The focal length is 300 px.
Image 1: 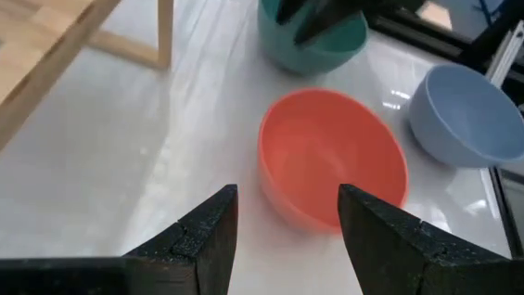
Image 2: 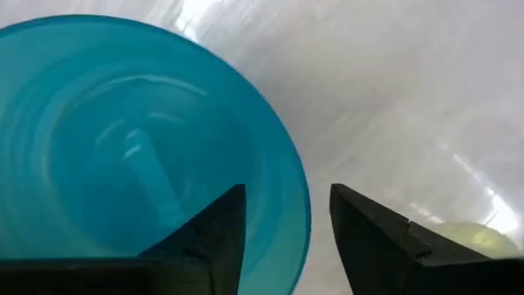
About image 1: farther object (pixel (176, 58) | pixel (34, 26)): Pixel (176, 58)
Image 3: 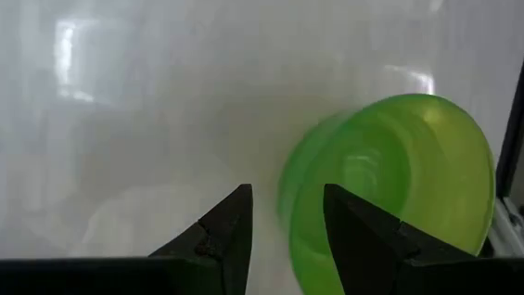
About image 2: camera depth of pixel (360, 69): 138 mm
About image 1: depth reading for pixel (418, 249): 61 mm
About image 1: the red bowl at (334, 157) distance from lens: 353 mm
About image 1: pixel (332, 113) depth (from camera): 337 mm
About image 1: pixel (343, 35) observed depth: 416 mm
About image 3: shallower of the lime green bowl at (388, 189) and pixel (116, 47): Pixel (116, 47)
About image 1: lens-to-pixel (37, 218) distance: 255 mm
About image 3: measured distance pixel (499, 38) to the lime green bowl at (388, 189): 156 mm
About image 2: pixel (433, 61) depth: 140 mm
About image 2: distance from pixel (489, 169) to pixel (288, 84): 116 mm
